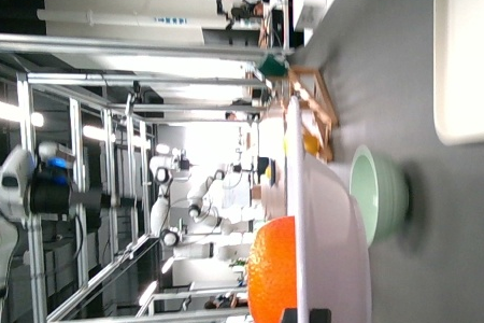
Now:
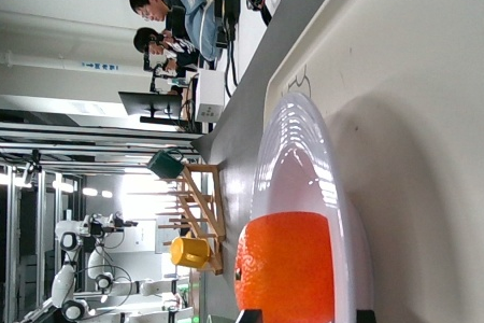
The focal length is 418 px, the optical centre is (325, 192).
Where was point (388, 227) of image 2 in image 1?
out of view
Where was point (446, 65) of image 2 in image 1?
out of view
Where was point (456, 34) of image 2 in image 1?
out of view
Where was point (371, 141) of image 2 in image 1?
out of view
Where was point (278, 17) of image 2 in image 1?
out of view
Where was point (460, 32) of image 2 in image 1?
out of view
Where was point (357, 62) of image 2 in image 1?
out of view
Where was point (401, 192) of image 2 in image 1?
out of view
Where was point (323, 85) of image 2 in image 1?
out of view
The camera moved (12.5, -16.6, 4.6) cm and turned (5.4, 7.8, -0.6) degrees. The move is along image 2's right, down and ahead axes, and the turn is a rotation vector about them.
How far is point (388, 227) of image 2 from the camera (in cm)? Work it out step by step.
Match in image 1: out of view, so can't triangulate
Estimated depth ≈ 19.1 cm
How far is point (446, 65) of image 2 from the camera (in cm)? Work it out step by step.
Match in image 1: out of view, so can't triangulate
Estimated depth ≈ 15.4 cm
